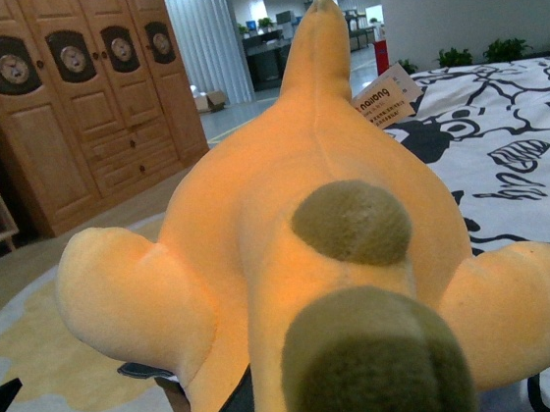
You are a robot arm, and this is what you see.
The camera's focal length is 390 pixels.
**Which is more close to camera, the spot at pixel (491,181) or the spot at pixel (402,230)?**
the spot at pixel (402,230)

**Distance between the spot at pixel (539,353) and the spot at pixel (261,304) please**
9.6 centimeters

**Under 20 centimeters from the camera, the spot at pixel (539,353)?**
yes

